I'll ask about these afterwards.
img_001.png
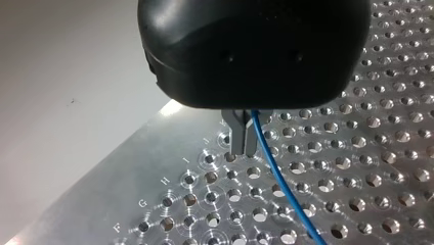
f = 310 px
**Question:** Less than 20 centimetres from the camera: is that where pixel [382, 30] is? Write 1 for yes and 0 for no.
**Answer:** 0

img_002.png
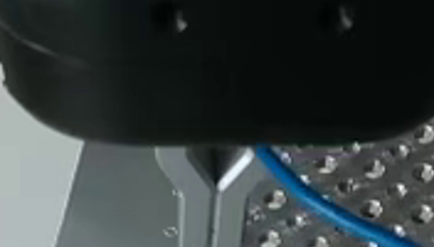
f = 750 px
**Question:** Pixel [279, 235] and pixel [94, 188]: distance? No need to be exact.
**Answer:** 9 centimetres

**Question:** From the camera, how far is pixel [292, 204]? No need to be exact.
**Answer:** 32 centimetres

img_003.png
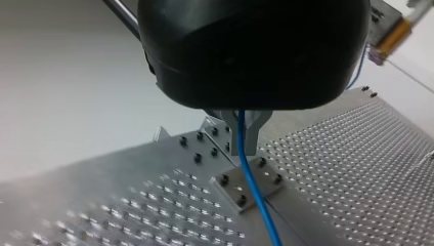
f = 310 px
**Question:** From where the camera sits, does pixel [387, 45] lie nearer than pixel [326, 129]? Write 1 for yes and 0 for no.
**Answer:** 1

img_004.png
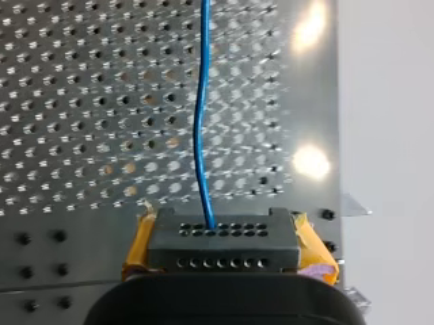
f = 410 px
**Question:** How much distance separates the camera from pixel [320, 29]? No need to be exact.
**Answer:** 37 centimetres

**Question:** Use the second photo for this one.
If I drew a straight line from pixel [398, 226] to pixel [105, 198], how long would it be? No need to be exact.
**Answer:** 13 centimetres

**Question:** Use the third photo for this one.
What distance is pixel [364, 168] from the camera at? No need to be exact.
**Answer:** 55 centimetres

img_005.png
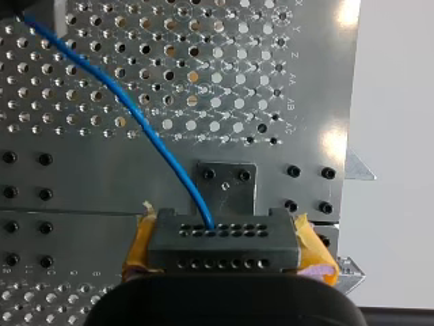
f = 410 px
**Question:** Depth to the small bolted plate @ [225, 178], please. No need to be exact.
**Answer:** 34 centimetres

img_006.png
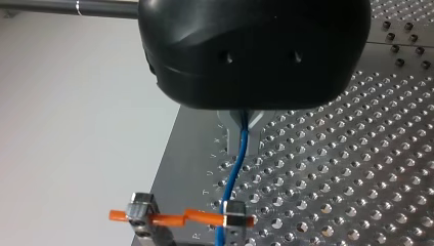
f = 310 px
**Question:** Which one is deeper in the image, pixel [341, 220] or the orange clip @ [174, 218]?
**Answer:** pixel [341, 220]

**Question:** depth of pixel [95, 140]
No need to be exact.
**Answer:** 33 centimetres

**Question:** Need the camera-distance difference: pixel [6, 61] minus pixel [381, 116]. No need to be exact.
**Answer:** 10 centimetres

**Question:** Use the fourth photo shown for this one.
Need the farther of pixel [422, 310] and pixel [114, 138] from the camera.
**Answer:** pixel [422, 310]

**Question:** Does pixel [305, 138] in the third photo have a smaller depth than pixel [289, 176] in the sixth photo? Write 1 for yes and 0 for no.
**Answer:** 0

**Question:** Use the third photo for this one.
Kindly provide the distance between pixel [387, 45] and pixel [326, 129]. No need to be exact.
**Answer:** 40 centimetres

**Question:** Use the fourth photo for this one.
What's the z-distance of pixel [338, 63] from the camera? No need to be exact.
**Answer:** 37 centimetres

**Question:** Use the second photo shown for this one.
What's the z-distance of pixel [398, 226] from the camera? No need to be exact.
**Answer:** 31 centimetres

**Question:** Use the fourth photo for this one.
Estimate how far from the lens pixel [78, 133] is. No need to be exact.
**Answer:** 35 centimetres

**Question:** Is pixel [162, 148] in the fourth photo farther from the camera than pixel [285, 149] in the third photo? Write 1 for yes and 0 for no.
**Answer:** 0

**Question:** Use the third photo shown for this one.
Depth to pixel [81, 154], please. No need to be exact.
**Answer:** 32 centimetres

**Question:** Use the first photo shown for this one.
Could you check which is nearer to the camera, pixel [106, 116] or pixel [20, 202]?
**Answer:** pixel [20, 202]

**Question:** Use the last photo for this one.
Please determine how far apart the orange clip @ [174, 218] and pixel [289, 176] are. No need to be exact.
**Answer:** 22 centimetres

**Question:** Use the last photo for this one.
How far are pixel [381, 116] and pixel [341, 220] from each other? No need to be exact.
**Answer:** 14 centimetres

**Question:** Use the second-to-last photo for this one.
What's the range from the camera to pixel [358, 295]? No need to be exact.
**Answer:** 40 centimetres

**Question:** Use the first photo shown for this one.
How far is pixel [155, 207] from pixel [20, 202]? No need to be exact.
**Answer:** 10 centimetres

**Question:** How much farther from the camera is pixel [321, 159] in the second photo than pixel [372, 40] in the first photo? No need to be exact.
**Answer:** 8 centimetres

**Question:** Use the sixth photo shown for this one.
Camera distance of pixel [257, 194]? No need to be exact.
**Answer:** 27 centimetres

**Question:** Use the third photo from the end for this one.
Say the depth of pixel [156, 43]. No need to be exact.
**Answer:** 36 centimetres

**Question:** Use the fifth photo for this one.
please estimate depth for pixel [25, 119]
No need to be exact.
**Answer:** 35 centimetres

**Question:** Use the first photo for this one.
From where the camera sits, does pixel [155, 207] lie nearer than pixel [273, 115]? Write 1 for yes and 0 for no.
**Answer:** 1

